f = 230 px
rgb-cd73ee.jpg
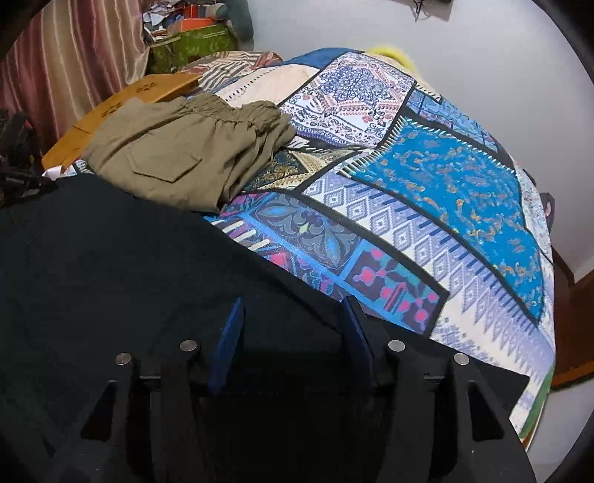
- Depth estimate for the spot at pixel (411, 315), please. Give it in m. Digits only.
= 0.125
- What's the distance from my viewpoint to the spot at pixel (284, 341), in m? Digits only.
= 0.115
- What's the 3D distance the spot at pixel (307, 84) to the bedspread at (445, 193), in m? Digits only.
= 0.312
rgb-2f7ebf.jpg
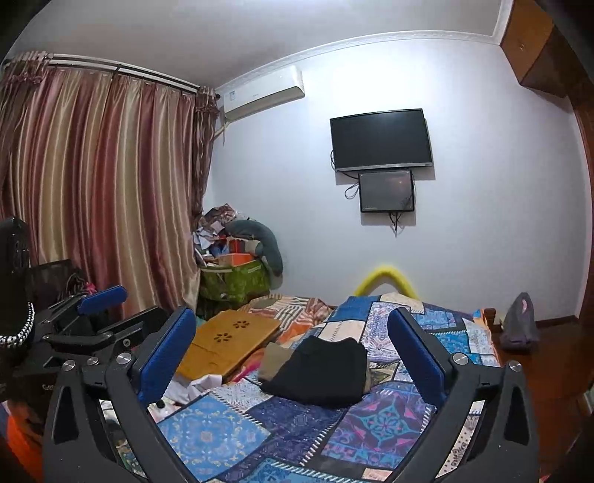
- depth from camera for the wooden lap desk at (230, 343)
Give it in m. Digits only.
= 0.861
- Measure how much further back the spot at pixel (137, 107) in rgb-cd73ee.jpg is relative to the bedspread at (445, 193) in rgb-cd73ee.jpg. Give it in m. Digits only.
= 0.095
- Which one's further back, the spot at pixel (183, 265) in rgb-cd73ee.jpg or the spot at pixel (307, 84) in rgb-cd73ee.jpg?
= spot at pixel (307, 84) in rgb-cd73ee.jpg
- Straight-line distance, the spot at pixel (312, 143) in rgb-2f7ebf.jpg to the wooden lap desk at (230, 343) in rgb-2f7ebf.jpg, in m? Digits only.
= 1.609
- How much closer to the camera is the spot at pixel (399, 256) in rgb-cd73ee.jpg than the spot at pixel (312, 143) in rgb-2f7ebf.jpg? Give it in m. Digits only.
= 1.634
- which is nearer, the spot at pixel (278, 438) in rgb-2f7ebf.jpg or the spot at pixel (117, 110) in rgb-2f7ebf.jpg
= spot at pixel (278, 438) in rgb-2f7ebf.jpg
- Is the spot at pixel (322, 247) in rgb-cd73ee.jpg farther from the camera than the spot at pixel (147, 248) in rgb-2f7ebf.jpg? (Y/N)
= N
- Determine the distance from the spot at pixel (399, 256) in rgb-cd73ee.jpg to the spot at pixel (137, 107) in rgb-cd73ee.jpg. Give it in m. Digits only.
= 0.436
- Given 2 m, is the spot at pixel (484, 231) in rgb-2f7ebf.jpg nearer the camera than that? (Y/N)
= Y
